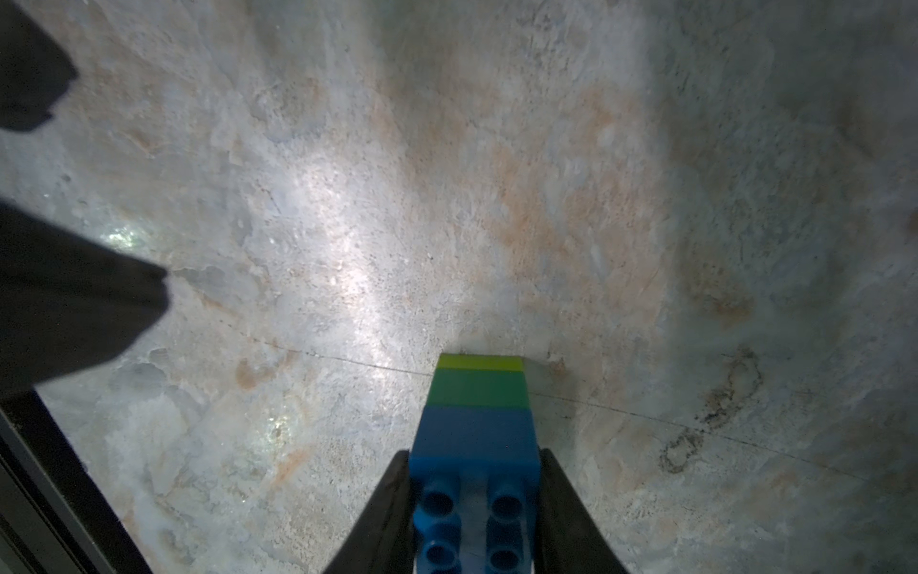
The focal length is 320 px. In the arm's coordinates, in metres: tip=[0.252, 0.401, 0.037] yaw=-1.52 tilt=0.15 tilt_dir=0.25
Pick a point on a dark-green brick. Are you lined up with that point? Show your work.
Dark-green brick: pixel (479, 391)
Where the gripper would land: (468, 468)
Gap right in the image ≈ 0.003 m
Gap up in the image ≈ 0.013 m
Image right, in the arm's axes = (cos(yaw), sin(yaw)) = (cos(-1.52), sin(-1.52)) = (0.051, -0.999)
Image up, in the arm's axes = (-sin(yaw), cos(yaw)) = (0.999, 0.051)
Move = gap right · image right + gap up · image up = 0.003 · (0.051, -0.999) + 0.013 · (0.999, 0.051) = (0.013, -0.002) m
New position = tip + move = (0.252, 0.401) + (0.013, -0.002) = (0.265, 0.399) m
Length of the move = √(0.013² + (-0.002)²) = 0.013 m
Lined up (within 0.02 m)? 0.013 < 0.02, so yes
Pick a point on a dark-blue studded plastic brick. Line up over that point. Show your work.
Dark-blue studded plastic brick: pixel (474, 430)
Where the gripper would land: (468, 468)
Gap right in the image ≈ 0.002 m
Gap up in the image ≈ 0.012 m
Image right, in the arm's axes = (cos(yaw), sin(yaw)) = (cos(-1.52), sin(-1.52)) = (0.051, -0.999)
Image up, in the arm's axes = (-sin(yaw), cos(yaw)) = (0.999, 0.051)
Move = gap right · image right + gap up · image up = 0.002 · (0.051, -0.999) + 0.012 · (0.999, 0.051) = (0.012, -0.001) m
New position = tip + move = (0.252, 0.401) + (0.012, -0.001) = (0.264, 0.400) m
Length of the move = √(0.012² + (-0.001)²) = 0.012 m
Lined up to begin with (within 0.02 m)? 0.012 < 0.02, so yes
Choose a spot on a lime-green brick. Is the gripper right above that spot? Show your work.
Lime-green brick: pixel (479, 362)
Where the gripper would land: (468, 468)
Gap right in the image ≈ 0.003 m
Gap up in the image ≈ 0.016 m
Image right, in the arm's axes = (cos(yaw), sin(yaw)) = (cos(-1.52), sin(-1.52)) = (0.051, -0.999)
Image up, in the arm's axes = (-sin(yaw), cos(yaw)) = (0.999, 0.051)
Move = gap right · image right + gap up · image up = 0.003 · (0.051, -0.999) + 0.016 · (0.999, 0.051) = (0.016, -0.002) m
New position = tip + move = (0.252, 0.401) + (0.016, -0.002) = (0.268, 0.399) m
Length of the move = √(0.016² + (-0.002)²) = 0.016 m
Lined up (within 0.02 m)? 0.016 < 0.02, so yes
